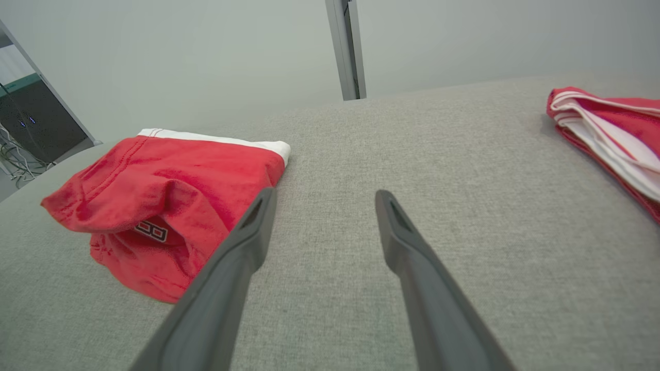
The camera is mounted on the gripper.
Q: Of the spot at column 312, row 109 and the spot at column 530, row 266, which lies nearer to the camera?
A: The spot at column 530, row 266
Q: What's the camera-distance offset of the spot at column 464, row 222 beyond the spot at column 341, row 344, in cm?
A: 3.8 centimetres
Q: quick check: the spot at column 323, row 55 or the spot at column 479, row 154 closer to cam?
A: The spot at column 479, row 154
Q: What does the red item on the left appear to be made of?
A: It appears to be made of fabric.
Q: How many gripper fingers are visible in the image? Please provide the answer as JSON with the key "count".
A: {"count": 2}
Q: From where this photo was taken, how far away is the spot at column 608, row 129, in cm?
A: 18.0 centimetres
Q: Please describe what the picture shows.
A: The picture shows a two-fingered gripper over a grey surface, with a crumpled red and white cloth item on the left and a folded red and white cloth item at the right edge.
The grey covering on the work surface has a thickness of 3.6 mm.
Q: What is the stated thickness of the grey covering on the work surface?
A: 3.6 mm
